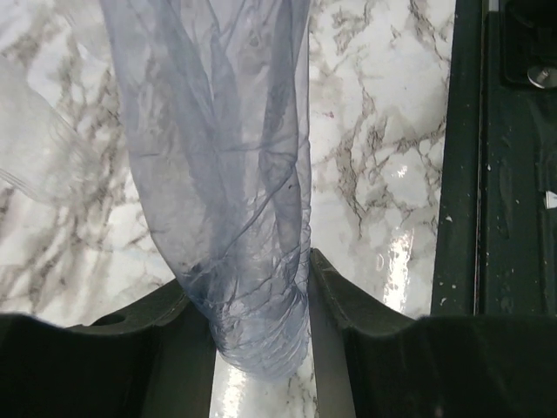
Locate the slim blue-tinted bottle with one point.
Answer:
(235, 173)

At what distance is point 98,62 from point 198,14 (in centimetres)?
38.0

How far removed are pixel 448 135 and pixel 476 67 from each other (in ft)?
0.313

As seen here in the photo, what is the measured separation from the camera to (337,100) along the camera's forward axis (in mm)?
336

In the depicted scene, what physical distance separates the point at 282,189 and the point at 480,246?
0.811 feet

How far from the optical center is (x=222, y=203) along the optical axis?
8.7 cm

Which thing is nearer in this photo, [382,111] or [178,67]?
[178,67]

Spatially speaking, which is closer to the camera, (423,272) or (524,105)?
(423,272)

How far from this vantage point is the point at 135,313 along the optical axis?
0.080m

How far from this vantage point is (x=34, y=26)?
40.2 cm

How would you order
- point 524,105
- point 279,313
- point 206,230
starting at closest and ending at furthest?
point 206,230 → point 279,313 → point 524,105

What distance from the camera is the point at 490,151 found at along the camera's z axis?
1.010ft

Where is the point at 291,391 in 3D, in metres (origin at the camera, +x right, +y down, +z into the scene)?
(0.008, 0.124, 0.236)

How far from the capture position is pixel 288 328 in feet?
0.406

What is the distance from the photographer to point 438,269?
0.269 metres

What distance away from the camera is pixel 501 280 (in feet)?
0.857

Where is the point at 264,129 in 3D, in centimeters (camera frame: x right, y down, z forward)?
(-0.4, -2.0, 8.1)

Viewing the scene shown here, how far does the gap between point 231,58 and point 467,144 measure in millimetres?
305
